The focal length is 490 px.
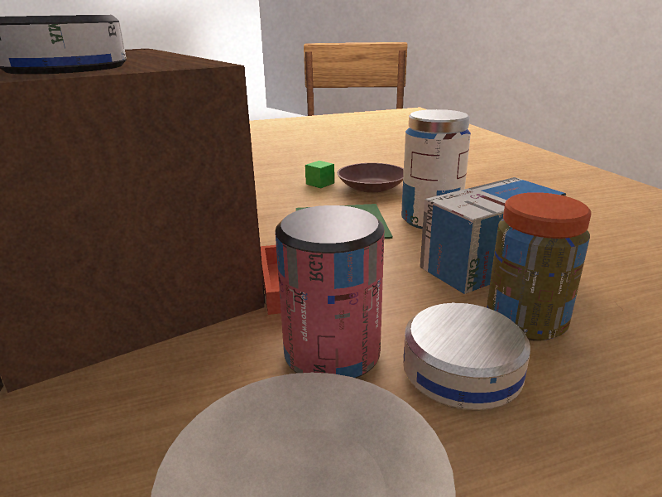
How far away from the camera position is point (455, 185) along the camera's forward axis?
564 millimetres

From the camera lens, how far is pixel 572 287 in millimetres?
367

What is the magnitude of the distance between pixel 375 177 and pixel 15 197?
0.536 metres

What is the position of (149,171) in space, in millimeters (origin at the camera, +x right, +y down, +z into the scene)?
(-127, -54, 343)

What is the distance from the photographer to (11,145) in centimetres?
29.4

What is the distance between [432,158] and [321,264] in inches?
11.52

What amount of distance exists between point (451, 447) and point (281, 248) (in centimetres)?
16.1

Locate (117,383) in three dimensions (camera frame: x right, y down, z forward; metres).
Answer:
(-0.153, 0.097, 0.352)

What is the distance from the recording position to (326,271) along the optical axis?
30.6 cm

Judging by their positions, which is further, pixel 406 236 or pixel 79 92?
pixel 406 236

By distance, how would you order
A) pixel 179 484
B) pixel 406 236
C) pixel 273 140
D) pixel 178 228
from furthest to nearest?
pixel 273 140 → pixel 406 236 → pixel 178 228 → pixel 179 484

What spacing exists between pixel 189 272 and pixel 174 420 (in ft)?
0.381

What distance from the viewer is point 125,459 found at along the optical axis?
0.958 feet

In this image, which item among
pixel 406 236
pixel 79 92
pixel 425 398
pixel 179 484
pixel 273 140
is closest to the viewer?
pixel 179 484

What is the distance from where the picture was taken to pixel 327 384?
32.2 cm

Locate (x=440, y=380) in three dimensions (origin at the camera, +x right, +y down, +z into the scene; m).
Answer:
(0.071, 0.085, 0.317)

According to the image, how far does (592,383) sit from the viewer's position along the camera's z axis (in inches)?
13.57

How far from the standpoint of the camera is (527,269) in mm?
361

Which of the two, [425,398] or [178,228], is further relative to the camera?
[178,228]

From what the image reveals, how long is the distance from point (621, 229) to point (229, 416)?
0.510 metres

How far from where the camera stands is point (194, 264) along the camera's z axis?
388mm

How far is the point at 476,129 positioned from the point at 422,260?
2.254ft
